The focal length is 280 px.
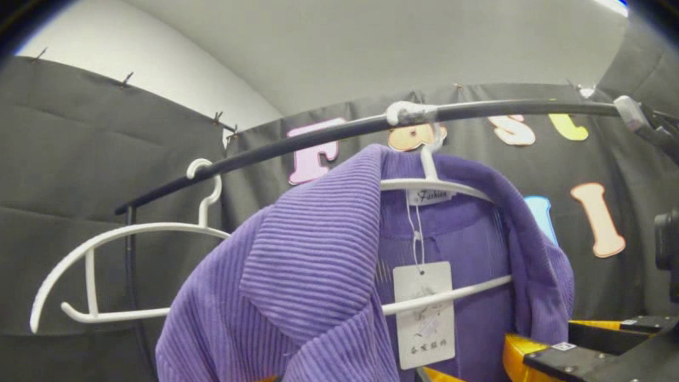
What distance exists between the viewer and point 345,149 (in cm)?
110.9

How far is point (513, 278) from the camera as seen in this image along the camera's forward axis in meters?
0.204

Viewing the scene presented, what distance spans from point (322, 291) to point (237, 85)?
8.269 ft

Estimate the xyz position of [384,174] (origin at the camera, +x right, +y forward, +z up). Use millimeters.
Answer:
(36, 218, 15)

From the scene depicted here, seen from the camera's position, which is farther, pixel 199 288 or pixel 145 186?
pixel 145 186

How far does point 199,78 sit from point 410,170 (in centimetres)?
209.2

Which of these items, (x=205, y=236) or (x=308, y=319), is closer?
(x=308, y=319)

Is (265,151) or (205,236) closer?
(265,151)

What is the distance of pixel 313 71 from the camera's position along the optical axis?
2352 millimetres

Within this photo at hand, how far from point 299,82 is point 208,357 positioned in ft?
9.002

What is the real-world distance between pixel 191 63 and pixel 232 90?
495 mm

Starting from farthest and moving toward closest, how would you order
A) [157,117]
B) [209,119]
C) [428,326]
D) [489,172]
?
[209,119]
[157,117]
[489,172]
[428,326]

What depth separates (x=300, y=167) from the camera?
1.126 meters

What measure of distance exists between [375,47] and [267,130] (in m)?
1.491

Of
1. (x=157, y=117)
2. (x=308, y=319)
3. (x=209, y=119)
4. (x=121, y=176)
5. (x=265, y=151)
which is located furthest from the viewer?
(x=209, y=119)

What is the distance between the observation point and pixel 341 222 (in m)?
0.133

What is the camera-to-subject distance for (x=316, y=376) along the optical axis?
3.27 inches

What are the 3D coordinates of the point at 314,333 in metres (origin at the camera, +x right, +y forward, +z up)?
(-0.011, 0.097, -0.066)

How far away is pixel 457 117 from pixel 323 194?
178 mm

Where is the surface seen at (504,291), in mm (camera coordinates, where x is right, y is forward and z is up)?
(156, 204, -99)

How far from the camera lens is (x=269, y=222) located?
14.2 cm

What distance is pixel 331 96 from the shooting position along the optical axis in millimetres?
2713

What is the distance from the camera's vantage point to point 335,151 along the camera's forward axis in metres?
1.117
